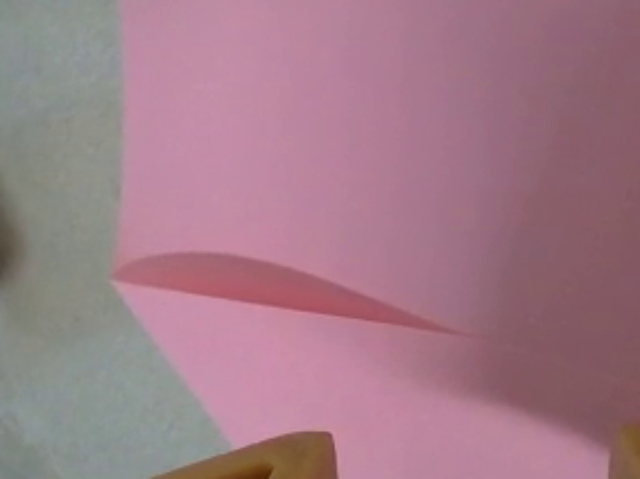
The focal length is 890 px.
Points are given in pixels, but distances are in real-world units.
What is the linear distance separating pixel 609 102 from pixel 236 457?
4.9 centimetres

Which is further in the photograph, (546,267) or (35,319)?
(35,319)

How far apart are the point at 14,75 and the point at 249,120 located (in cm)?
6.3

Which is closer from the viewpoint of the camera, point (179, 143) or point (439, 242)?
point (439, 242)

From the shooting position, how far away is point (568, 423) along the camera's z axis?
0.097 m

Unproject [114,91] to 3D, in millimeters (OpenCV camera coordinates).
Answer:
(-31, -23, 142)

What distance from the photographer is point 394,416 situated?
11.8 centimetres

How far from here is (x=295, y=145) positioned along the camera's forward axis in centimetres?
11.6

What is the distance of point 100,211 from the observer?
15.7 centimetres

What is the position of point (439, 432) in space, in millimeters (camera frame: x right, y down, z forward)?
(15, 24, 113)

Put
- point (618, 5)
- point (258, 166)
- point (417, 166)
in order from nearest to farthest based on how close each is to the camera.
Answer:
point (618, 5)
point (417, 166)
point (258, 166)

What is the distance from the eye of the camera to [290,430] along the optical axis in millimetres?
136

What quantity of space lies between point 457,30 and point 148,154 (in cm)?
6.4

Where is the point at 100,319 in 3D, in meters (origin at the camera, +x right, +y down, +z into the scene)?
(-0.038, 0.014, 0.168)

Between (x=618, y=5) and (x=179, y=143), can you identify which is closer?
(x=618, y=5)

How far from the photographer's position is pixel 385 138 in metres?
0.104

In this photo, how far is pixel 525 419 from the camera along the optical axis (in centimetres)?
10.1

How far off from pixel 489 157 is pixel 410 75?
1.3 centimetres

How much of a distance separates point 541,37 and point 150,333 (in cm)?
9.4

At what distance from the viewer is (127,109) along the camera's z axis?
0.463 feet

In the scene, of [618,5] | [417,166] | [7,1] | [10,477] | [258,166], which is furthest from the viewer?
[10,477]

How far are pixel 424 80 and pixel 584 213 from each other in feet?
0.077

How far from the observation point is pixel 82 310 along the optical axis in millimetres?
172
